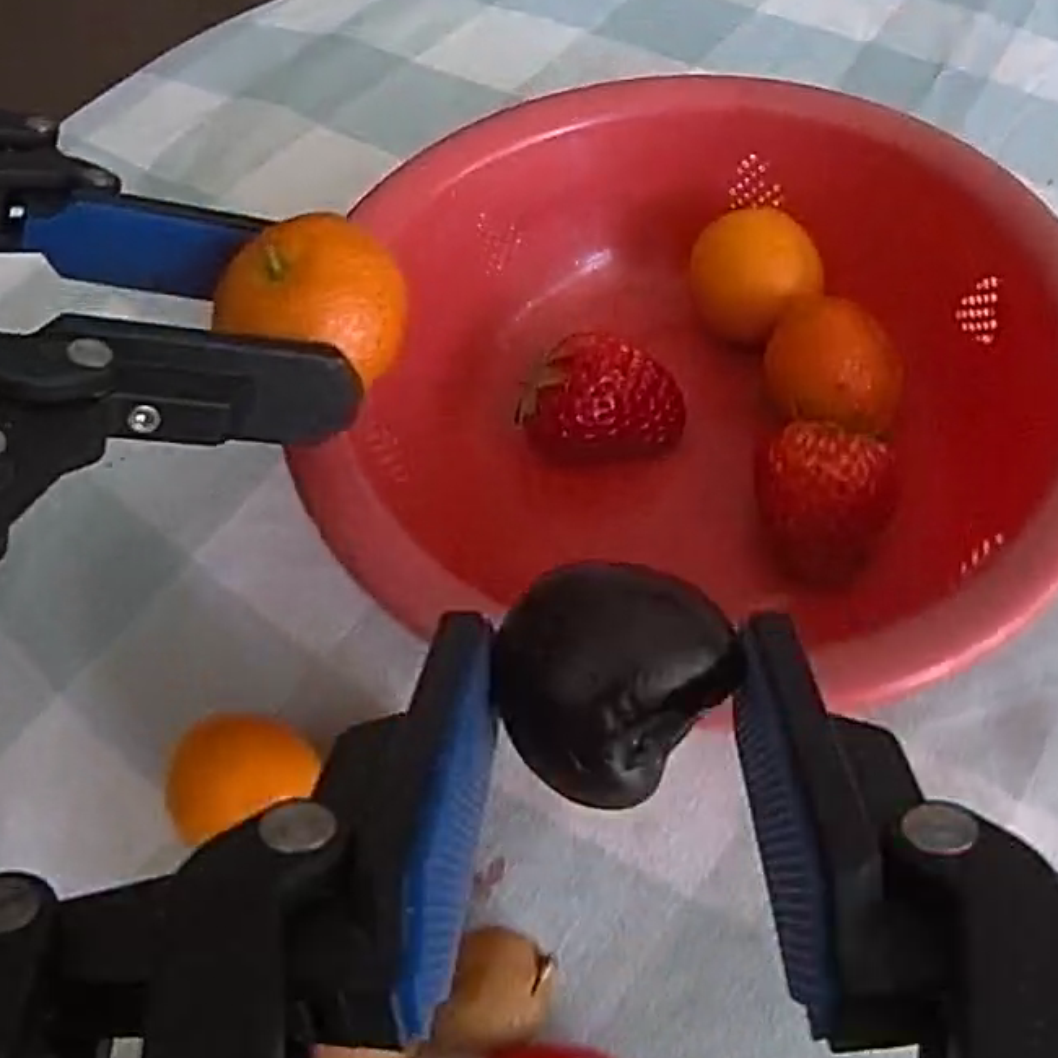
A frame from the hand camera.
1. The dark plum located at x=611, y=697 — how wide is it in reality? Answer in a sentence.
The physical width of the dark plum located at x=611, y=697 comes out to 2.6 centimeters.
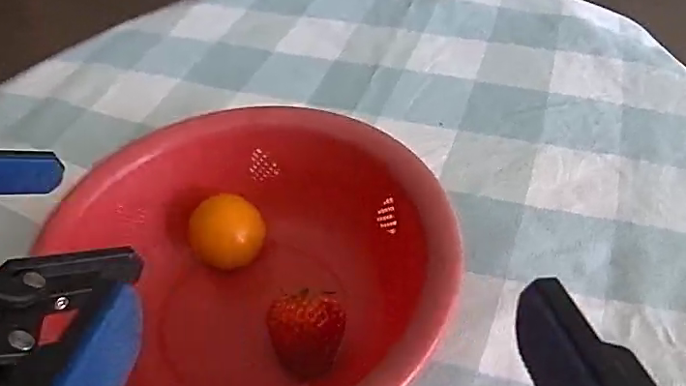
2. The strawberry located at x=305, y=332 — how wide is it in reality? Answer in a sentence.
The physical width of the strawberry located at x=305, y=332 comes out to 3.4 centimeters.
